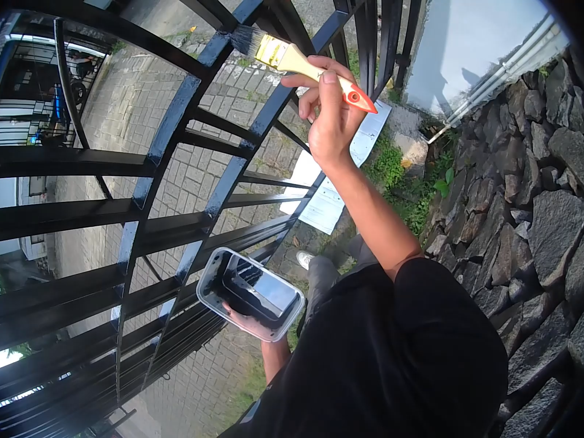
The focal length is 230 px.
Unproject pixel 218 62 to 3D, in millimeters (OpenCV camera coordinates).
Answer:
(-85, -190, 212)

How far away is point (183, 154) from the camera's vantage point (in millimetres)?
1717

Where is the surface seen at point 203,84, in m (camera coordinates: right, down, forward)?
(-0.103, -0.163, 0.220)

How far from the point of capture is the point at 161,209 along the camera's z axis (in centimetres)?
182.9

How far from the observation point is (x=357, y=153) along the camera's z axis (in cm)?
127.8

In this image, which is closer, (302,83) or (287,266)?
(302,83)

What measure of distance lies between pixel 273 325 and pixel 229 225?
1.299 m

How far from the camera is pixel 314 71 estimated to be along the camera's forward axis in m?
0.193

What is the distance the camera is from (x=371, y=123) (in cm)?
120.4

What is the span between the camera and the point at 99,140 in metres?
2.275

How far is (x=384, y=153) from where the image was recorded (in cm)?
124.6

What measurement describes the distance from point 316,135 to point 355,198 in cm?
10.7

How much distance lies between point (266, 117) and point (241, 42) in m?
0.213

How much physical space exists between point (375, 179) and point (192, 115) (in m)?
1.223

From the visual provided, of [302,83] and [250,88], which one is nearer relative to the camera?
[302,83]

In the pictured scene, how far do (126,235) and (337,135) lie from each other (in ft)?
1.070

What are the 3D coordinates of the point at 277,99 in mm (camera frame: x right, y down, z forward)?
(-26, -237, 399)

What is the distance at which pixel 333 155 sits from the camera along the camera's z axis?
0.241 metres

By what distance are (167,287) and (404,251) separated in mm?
534

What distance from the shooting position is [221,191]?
17.61 inches
